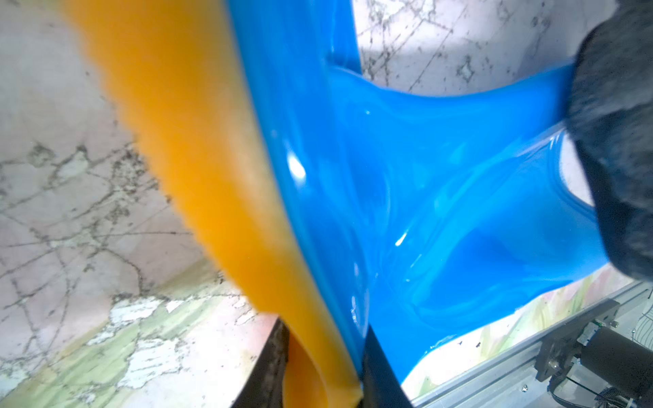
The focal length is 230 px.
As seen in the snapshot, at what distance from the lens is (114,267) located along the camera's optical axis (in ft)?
0.310

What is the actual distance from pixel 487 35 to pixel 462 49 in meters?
0.021

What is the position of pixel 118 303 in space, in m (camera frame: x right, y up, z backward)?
(-0.088, -0.043, -0.099)

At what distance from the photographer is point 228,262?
0.362 feet

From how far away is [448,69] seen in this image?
0.130 m

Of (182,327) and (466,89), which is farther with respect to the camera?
(466,89)

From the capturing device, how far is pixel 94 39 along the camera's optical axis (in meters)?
0.075

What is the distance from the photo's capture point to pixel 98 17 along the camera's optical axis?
0.241 ft

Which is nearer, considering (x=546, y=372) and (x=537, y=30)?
(x=537, y=30)

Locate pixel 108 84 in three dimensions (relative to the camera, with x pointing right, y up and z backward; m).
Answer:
(-0.074, 0.037, -0.079)

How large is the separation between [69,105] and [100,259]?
5.4cm

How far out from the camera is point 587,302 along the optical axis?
0.332 metres

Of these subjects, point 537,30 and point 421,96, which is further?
point 537,30

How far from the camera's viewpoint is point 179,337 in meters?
0.113

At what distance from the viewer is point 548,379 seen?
0.326m

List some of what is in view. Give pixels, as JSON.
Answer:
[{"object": "orange sole", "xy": [198, 159]}]

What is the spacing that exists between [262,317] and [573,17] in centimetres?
27.5

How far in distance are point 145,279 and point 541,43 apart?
0.264 m
